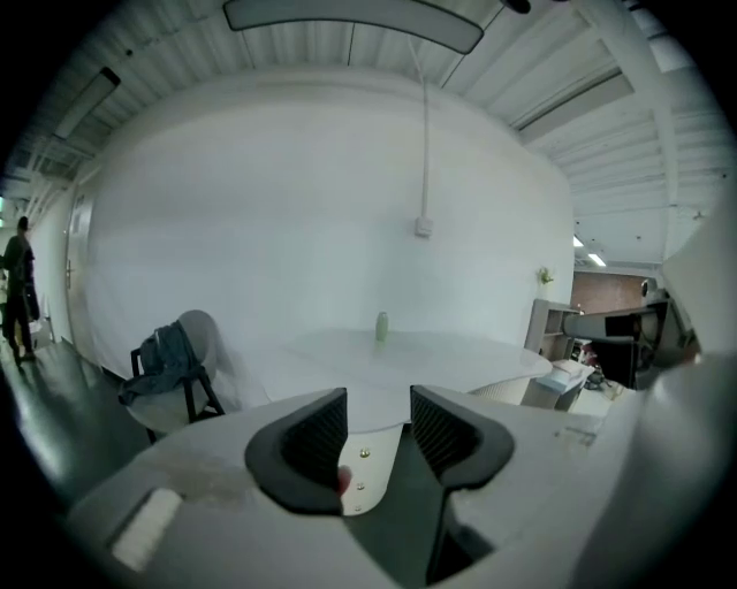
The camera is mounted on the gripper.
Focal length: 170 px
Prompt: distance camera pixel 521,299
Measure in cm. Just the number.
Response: 109.1

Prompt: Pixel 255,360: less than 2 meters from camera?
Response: yes

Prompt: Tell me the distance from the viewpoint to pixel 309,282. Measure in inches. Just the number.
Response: 32.2

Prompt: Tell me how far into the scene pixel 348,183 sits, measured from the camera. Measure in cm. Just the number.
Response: 77.3

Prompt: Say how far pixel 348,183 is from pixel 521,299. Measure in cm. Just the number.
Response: 142.5

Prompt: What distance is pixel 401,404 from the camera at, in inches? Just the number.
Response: 15.0

